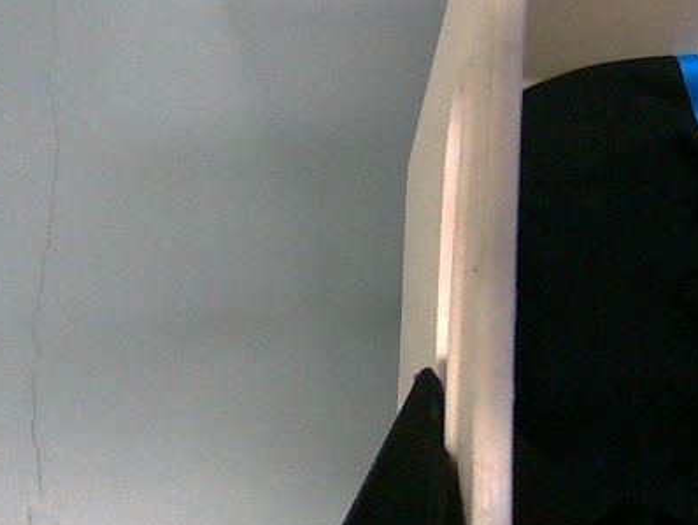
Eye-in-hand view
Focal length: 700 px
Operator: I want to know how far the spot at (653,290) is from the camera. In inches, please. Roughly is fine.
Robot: Measured from the camera, the spot at (653,290) is 10 in away.
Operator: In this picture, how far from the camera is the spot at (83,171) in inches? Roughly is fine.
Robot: In this image, the depth of the spot at (83,171) is roughly 14 in.
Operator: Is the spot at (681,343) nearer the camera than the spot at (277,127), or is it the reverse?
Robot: Of the spot at (681,343) and the spot at (277,127), the camera is closer to the spot at (681,343).
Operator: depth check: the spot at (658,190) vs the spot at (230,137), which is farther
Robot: As for the spot at (658,190) and the spot at (230,137), the farther away is the spot at (230,137).
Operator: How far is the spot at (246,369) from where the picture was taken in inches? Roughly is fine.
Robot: Relative to the camera, the spot at (246,369) sits at a depth of 14 in.
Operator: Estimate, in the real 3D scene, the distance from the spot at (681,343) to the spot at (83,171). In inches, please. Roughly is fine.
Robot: The distance from the spot at (681,343) to the spot at (83,171) is 12 in.
